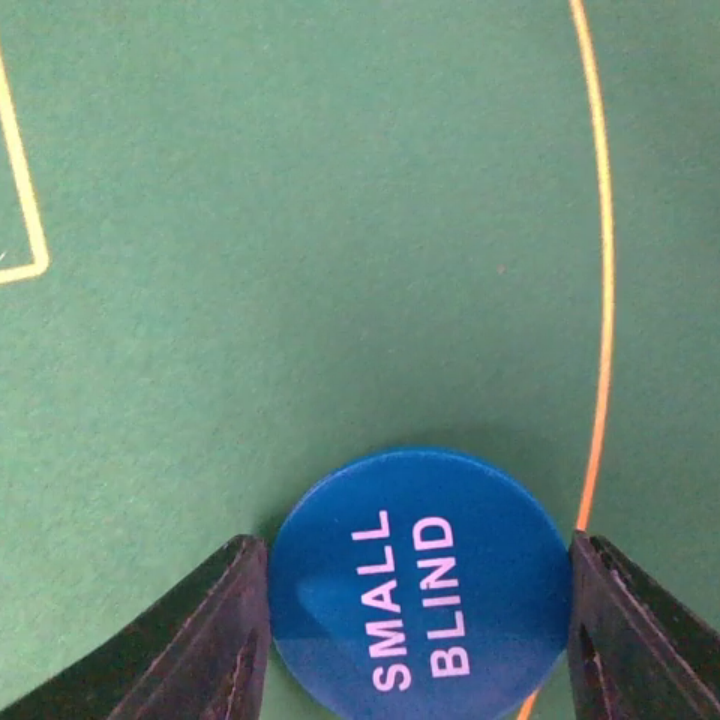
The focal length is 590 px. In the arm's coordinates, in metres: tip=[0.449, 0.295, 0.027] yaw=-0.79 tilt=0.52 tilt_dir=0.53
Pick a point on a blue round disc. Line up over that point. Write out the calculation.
Blue round disc: pixel (420, 594)
Going straight down, the gripper lands at: (419, 571)
Error right in the image ~ -0.001 m
Error up in the image ~ -0.002 m
Image right, in the arm's axes = (cos(yaw), sin(yaw)) = (cos(-0.79), sin(-0.79)) = (0.704, -0.710)
Image up, in the arm's axes = (-sin(yaw), cos(yaw)) = (0.710, 0.704)
Move = error right * image right + error up * image up = -0.001 * (0.704, -0.710) + (-0.002) * (0.710, 0.704) = (-0.002, -0.001) m
New position = tip + move = (0.449, 0.295) + (-0.002, -0.001) = (0.447, 0.294) m
Length of the move = sqrt((-0.002)**2 + (-0.001)**2) = 0.002 m
Lined up already (within 0.02 m)? 0.002 < 0.02, so yes
